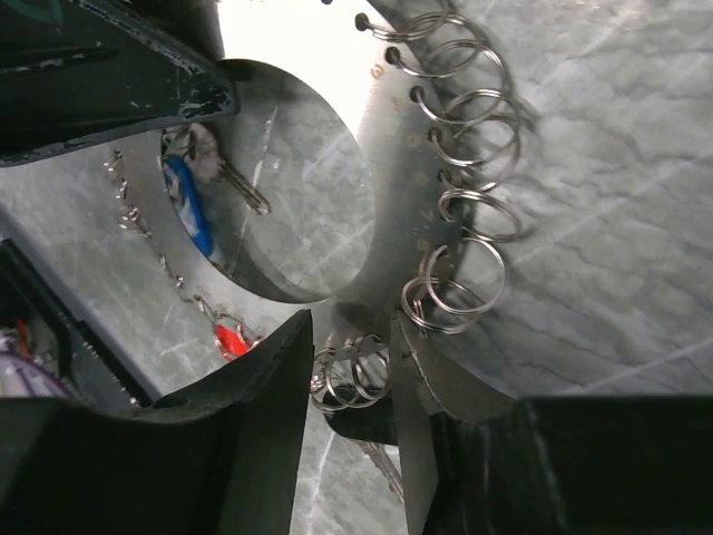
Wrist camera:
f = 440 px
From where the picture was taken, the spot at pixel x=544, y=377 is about 13.0cm away.
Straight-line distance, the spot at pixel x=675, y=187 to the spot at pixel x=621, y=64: 3.0cm.
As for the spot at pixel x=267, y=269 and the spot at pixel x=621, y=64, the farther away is the spot at pixel x=267, y=269.
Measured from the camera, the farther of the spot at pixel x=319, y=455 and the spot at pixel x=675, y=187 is the spot at pixel x=319, y=455.
